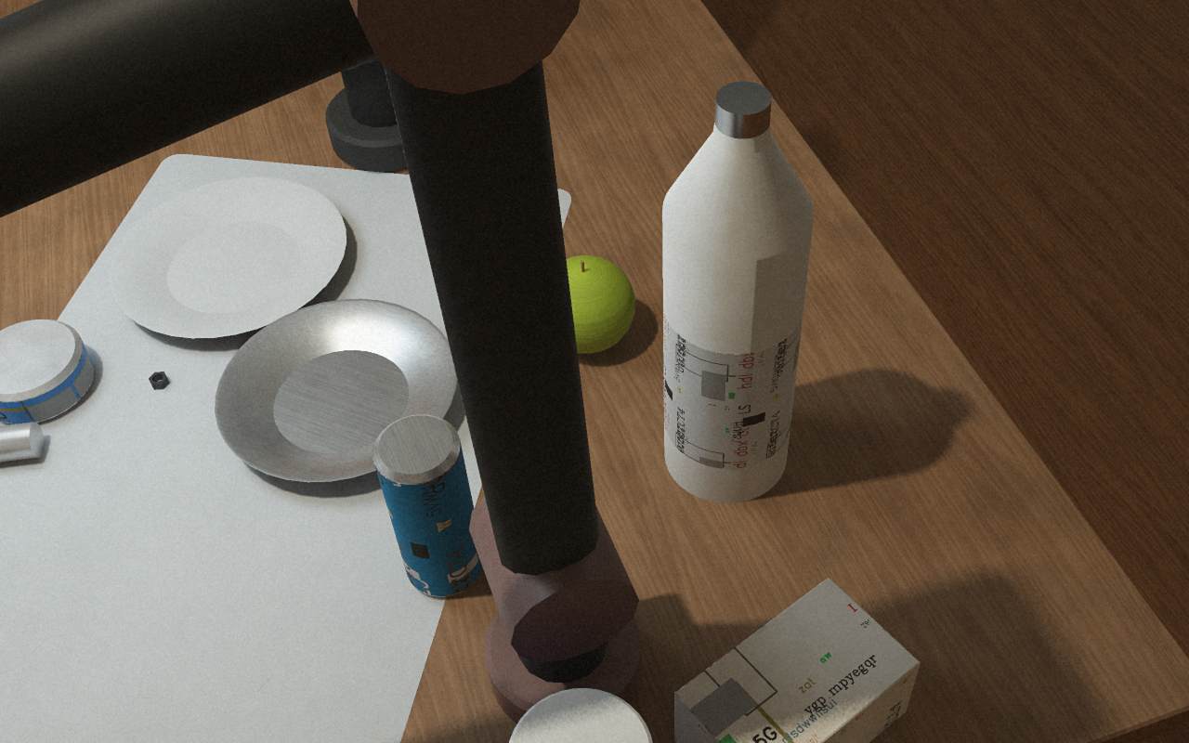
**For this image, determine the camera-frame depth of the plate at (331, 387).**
Approximately 95.6 cm

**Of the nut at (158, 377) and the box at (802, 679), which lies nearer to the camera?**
The box

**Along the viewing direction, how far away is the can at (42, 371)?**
Approximately 93.9 cm

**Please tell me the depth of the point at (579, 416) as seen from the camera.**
Approximately 58.8 cm

